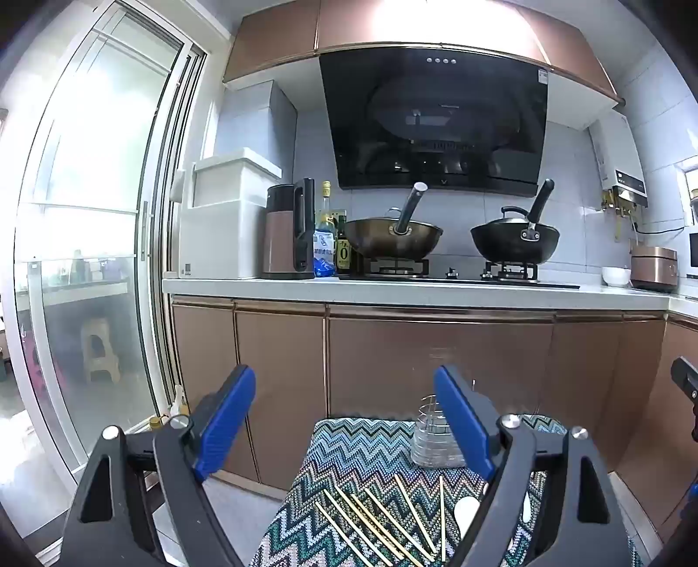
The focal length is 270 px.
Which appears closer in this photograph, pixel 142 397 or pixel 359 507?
pixel 359 507

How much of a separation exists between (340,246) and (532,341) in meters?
0.79

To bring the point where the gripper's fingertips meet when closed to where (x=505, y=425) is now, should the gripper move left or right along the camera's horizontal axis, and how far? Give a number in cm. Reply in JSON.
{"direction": "right", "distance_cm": 5.3}

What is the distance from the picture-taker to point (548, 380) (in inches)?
20.52

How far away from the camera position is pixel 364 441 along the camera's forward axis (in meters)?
0.53

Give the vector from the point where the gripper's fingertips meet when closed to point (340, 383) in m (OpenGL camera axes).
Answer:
(-0.014, -0.185, -0.502)

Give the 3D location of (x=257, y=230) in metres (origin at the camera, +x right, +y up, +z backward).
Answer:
(-0.247, 0.177, -0.707)

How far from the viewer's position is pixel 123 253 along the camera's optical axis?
68.8cm

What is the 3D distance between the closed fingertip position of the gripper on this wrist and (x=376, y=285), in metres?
0.46

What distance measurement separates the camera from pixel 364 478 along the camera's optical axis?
40.8 centimetres

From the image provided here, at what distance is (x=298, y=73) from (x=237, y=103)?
0.29 m

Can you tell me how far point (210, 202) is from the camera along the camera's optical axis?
0.68 metres

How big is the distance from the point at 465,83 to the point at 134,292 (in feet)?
4.59

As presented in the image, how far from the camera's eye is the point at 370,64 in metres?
0.69

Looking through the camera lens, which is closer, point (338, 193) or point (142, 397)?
point (142, 397)

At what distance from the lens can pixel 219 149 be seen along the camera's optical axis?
90.7 cm

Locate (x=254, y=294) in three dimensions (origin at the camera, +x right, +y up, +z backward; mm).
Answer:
(-230, -2, -648)

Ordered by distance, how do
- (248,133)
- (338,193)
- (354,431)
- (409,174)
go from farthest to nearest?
(338,193), (409,174), (248,133), (354,431)

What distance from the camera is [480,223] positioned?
3.414ft

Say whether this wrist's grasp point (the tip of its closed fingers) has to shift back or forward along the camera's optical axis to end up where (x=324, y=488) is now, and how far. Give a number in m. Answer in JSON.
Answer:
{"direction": "forward", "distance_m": 0.250}

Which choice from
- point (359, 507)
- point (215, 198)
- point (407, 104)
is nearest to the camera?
point (359, 507)

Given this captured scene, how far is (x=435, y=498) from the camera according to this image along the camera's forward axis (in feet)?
1.11

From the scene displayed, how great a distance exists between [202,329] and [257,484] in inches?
23.44

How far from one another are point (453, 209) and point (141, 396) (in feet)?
4.92

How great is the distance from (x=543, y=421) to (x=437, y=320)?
0.40 metres

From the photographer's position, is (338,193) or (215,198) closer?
(215,198)

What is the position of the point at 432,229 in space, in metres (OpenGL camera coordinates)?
(0.258, 0.189, -0.748)
